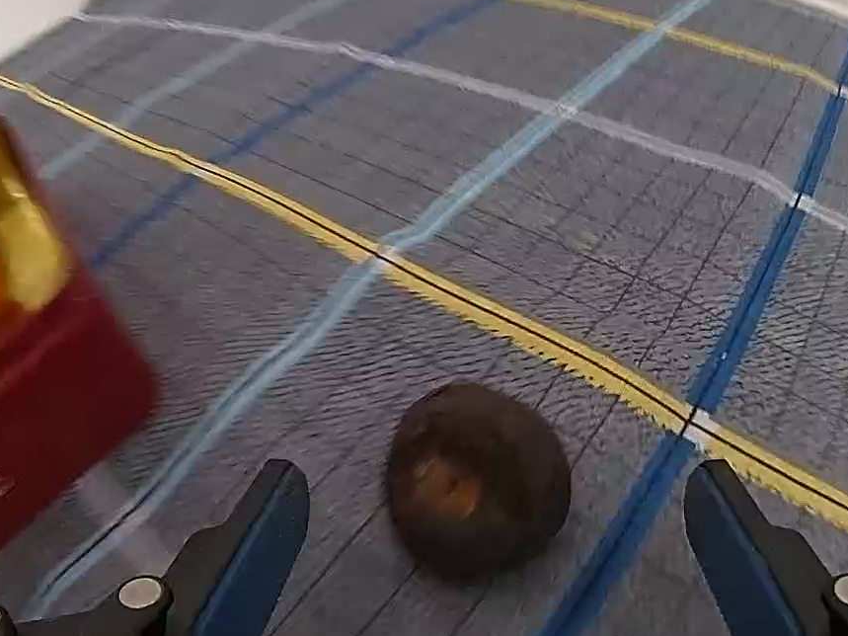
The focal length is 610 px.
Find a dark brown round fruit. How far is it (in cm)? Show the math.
Position in the image: (478, 479)
Edges: (436, 388), (514, 569)
Size in the image = √((514 - 436)² + (569 - 388)²) = 197 px
Real size ≈ 4.0 cm
Distance from the camera = focal length · real size / size in the image = 610 · 4.0 / 197 = 12.4 cm
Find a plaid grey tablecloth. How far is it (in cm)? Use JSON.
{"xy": [797, 250], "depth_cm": 18.3}
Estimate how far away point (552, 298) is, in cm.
17.4
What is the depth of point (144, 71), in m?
0.314
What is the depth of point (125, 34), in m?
0.374
